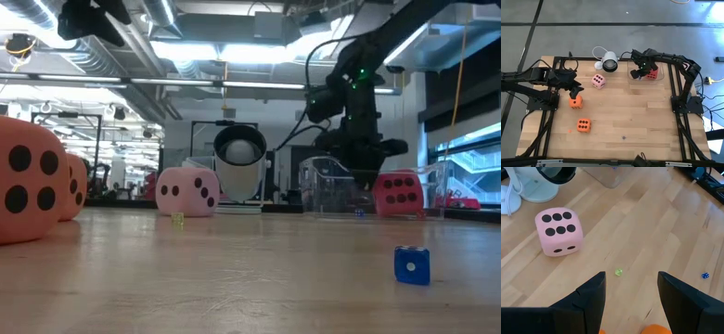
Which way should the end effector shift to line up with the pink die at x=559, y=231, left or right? left
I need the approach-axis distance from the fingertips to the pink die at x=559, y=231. 8.2 inches
